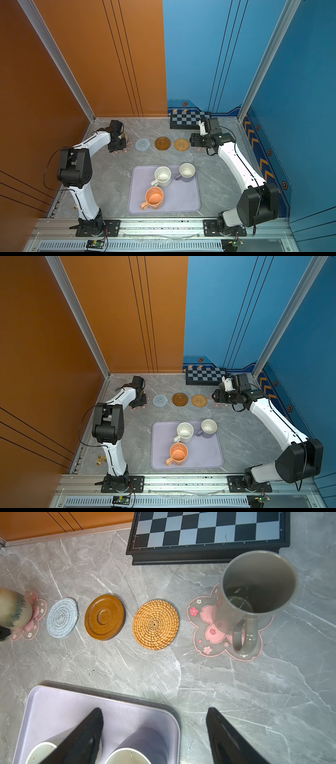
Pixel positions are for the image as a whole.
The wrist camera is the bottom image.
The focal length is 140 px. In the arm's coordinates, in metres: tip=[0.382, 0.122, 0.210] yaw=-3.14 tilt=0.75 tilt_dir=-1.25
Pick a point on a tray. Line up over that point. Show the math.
Tray: at (55, 708)
Where the gripper would land: (180, 685)
Gap right in the picture: about -0.301 m
Gap up in the picture: about -0.057 m
Picture right, in the arm's axes = (cos(yaw), sin(yaw)) = (cos(-3.14), sin(-3.14)) = (-1.000, -0.002)
Picture up, in the arm's axes = (-sin(yaw), cos(yaw)) = (0.002, -1.000)
Move = gap right * picture right + gap up * picture up = -0.301 * (-1.000, -0.002) + (-0.057) * (0.002, -1.000) = (0.301, 0.058) m
Target = tip + move = (0.382, 0.122) + (0.301, 0.058) = (0.683, 0.180) m
Distance to move = sqrt(0.301^2 + 0.058^2) = 0.307 m
Already lined up (within 0.02 m)? 0.307 >= 0.02, so no
